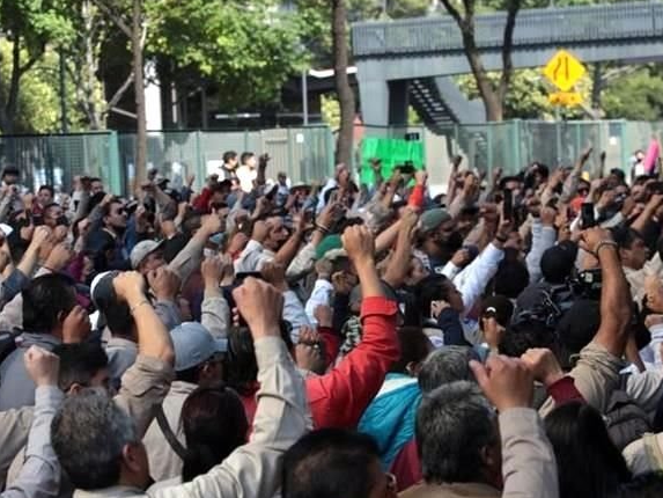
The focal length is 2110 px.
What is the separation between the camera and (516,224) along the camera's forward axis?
1754cm

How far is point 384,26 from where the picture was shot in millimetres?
55621

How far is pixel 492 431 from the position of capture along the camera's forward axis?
226 inches

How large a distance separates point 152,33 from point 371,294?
5162 centimetres

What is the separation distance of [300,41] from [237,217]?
162 feet

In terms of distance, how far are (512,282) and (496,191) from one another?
952 cm

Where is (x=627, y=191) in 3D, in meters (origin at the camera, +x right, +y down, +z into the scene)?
(2.97, -0.57, 21.20)

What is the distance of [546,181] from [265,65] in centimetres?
3861

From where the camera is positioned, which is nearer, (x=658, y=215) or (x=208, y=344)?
(x=208, y=344)

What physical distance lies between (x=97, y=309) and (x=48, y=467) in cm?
495

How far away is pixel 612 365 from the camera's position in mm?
7603

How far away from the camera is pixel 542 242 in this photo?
14.4m

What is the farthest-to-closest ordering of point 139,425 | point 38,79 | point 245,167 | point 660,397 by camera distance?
point 38,79
point 245,167
point 660,397
point 139,425

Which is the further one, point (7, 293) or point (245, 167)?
point (245, 167)

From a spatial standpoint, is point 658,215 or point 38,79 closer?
point 658,215

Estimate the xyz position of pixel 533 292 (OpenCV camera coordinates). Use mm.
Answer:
(1110, 238, 11570)

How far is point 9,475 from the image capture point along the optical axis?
688cm

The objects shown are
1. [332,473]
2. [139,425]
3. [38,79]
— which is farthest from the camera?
[38,79]

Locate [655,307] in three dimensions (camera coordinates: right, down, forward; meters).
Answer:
(1.39, 0.25, 9.07)

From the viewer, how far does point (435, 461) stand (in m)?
5.74

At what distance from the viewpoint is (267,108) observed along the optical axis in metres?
74.9

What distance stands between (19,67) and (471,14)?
14.7 m

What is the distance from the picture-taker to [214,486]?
5.39 m
